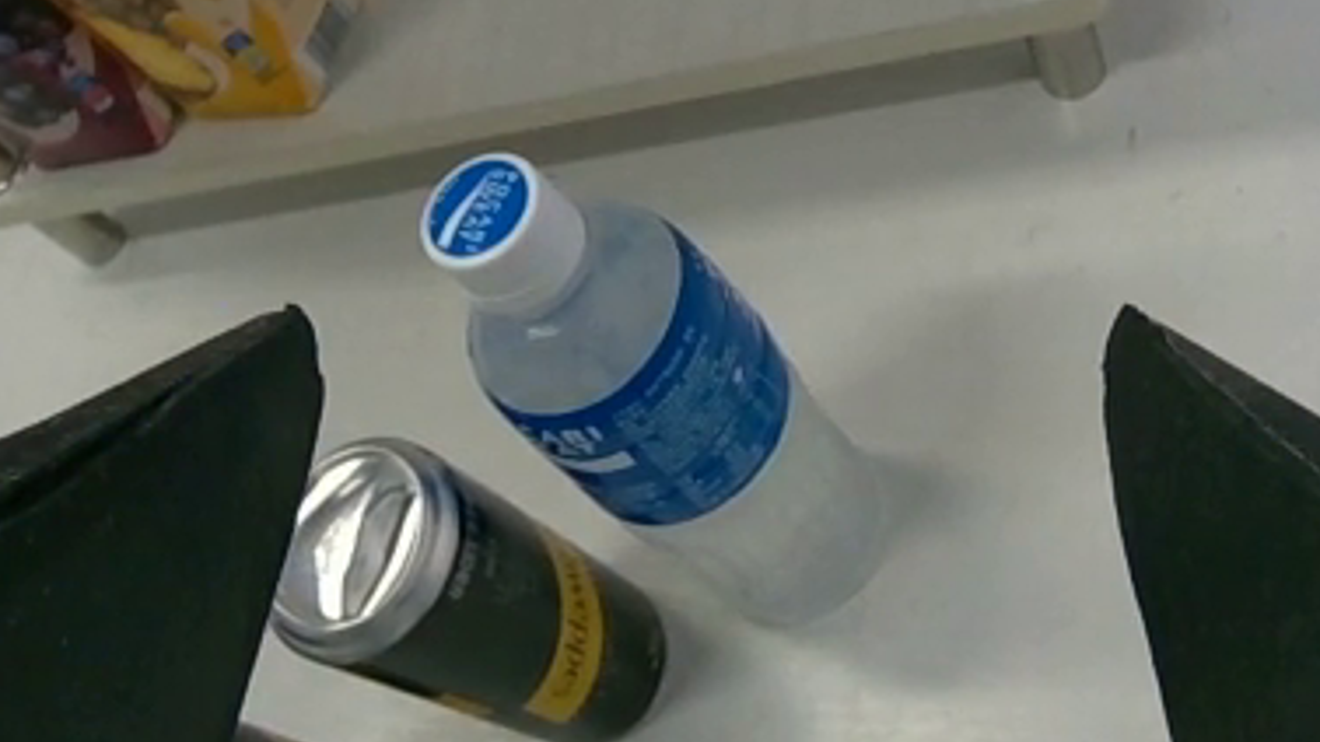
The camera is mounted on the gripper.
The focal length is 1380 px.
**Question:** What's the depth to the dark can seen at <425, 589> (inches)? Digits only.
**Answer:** 13.0

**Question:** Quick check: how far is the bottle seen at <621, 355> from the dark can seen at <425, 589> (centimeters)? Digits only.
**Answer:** 7.7

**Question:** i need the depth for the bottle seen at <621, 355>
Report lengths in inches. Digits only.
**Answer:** 12.4

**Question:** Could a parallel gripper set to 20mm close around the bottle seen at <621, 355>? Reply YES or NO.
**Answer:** NO

